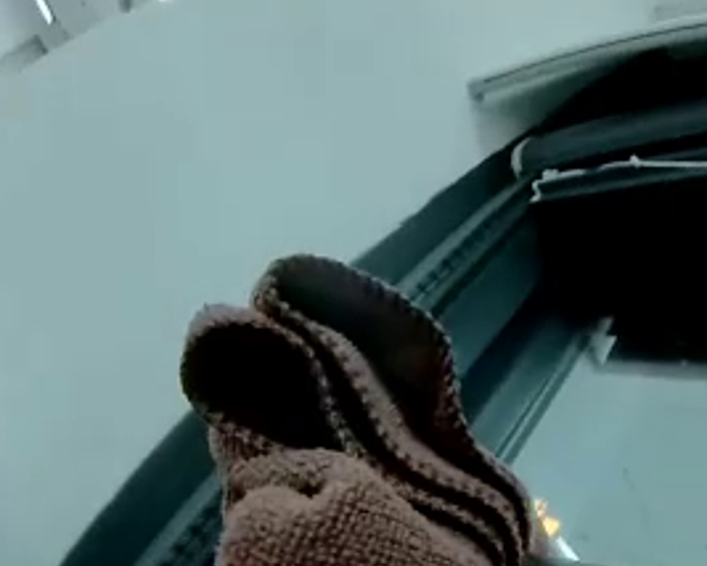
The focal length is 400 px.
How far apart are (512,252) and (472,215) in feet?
0.17

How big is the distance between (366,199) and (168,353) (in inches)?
7.24

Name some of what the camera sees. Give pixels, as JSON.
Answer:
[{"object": "small rust-brown terry cloth", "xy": [348, 490]}]

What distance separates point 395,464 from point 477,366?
0.879 feet

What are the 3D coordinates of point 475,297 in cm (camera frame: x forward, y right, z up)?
(32.3, 9.9, -1.0)

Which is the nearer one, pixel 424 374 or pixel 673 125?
pixel 424 374

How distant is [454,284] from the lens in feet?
1.03

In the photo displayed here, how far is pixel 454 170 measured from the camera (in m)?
0.38

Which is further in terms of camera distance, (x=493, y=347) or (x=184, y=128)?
(x=493, y=347)

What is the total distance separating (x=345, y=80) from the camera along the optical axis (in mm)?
327

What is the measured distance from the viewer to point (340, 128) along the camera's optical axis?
0.33 m

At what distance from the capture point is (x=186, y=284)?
27.2 cm

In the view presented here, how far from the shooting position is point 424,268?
1.047ft

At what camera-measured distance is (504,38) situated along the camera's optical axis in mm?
413

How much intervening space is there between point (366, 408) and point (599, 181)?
12.48 inches

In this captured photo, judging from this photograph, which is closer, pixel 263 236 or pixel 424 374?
pixel 424 374

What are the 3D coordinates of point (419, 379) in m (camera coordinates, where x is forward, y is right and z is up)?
(0.088, 0.014, -0.022)

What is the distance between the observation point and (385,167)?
34.3 cm
